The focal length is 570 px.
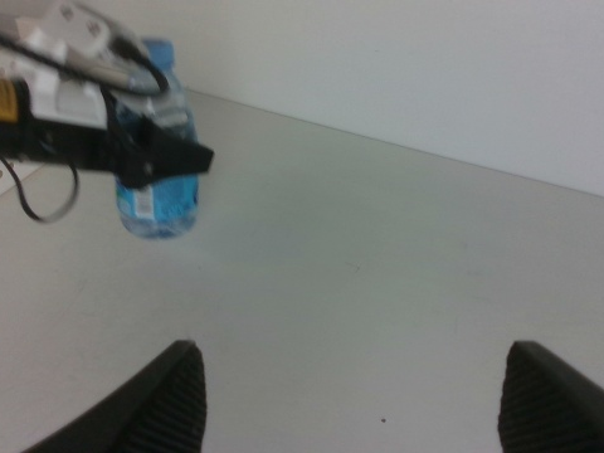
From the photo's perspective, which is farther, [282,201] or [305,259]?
[282,201]

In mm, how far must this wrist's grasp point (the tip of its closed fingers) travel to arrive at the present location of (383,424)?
304

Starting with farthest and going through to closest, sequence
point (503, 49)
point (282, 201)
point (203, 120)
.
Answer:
1. point (203, 120)
2. point (282, 201)
3. point (503, 49)

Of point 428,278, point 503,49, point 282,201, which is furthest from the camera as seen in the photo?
point 282,201

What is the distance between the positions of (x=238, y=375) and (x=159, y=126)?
19.6cm

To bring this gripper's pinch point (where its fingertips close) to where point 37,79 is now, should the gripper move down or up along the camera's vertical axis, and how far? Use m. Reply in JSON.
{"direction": "up", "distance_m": 0.125}

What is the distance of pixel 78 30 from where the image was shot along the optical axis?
0.370 m

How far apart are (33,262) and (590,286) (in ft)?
1.677

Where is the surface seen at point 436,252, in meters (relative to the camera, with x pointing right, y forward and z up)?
(0.128, 0.539, -0.025)

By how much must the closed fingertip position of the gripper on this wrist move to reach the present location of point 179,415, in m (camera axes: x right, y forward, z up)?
(-0.032, -0.018, -0.001)

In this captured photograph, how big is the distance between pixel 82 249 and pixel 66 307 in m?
0.078

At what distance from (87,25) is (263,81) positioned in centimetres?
36.8

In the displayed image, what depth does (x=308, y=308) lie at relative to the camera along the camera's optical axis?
0.489 meters

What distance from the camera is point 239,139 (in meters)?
0.715

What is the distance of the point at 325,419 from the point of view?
0.405 m

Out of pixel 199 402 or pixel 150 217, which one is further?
pixel 150 217

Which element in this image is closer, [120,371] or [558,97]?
[120,371]

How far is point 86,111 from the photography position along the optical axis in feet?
1.256

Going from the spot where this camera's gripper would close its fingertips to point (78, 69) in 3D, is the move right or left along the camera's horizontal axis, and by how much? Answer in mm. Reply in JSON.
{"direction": "left", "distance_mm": 150}

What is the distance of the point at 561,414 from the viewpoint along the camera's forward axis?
0.299 ft

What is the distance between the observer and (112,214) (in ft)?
1.979

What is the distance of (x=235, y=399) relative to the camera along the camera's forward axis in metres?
0.420

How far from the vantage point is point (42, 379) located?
1.446ft

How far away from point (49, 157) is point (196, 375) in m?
0.315

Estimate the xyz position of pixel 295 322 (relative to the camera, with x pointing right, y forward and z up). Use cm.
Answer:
(-0.6, 47.7, -8.1)

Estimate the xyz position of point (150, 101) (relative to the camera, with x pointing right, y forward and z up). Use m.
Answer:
(-0.109, 0.413, 0.090)

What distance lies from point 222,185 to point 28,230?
0.659 feet
